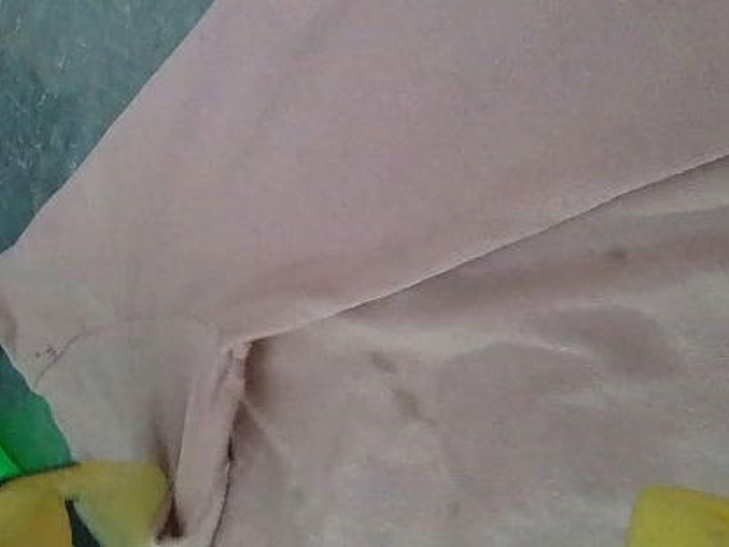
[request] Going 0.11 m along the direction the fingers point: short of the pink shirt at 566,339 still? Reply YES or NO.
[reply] NO
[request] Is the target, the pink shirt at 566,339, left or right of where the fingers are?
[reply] right
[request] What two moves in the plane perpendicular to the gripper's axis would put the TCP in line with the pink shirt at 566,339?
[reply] 0.056 m to the right; 0.021 m down
